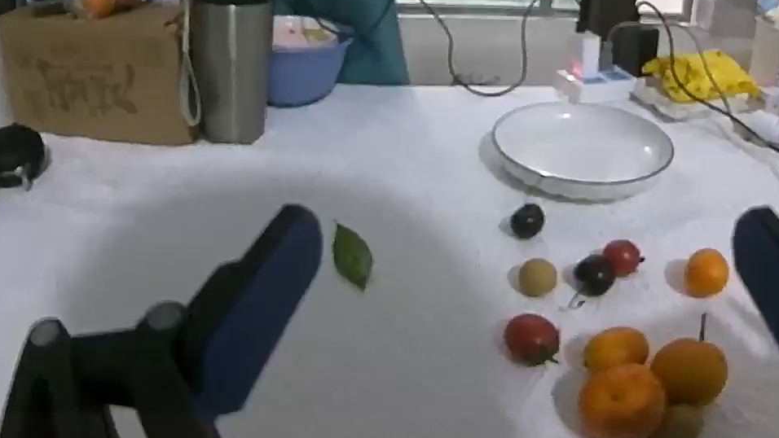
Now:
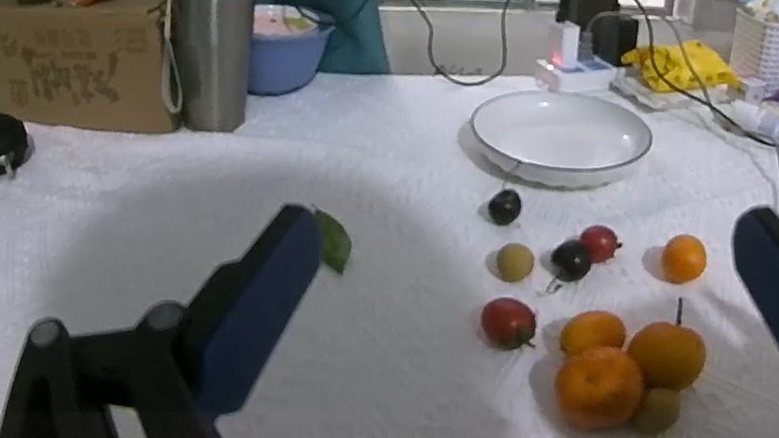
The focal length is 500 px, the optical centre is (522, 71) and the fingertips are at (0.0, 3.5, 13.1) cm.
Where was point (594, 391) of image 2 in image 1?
[618, 407]
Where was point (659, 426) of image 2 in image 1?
out of view
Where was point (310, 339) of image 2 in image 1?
[332, 354]
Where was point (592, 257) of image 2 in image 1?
[615, 272]
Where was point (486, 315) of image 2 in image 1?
[509, 331]
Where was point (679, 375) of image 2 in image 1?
[703, 391]
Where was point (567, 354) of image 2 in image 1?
[590, 370]
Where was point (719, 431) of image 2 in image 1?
out of view
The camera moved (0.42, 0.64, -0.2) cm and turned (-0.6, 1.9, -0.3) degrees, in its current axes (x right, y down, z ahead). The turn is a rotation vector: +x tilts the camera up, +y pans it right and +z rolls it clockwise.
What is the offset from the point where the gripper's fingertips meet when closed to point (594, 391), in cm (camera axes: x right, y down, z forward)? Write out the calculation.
Match in image 1: (618, 407)
Lens distortion: too large to triangulate
Depth by eye ≈ 19.8 cm
Right of the camera ≈ 3.4 cm
Down from the camera ≈ 15.0 cm
From the fingertips = (right, down, depth) − fingertips = (3.4, 15.0, 19.8) − (0.0, 3.5, 13.1) = (3.4, 11.5, 6.7) cm
Between the fingers? no
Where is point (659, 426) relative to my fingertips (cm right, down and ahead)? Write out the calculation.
Match in image 1: out of view, so can't triangulate
Depth by eye ≈ 19.5 cm
Right of the camera ≈ 6.8 cm
Down from the camera ≈ 17.6 cm
From the fingertips = (right, down, depth) − fingertips = (6.8, 17.6, 19.5) − (0.0, 3.5, 13.1) = (6.8, 14.1, 6.4) cm
Between the fingers? no
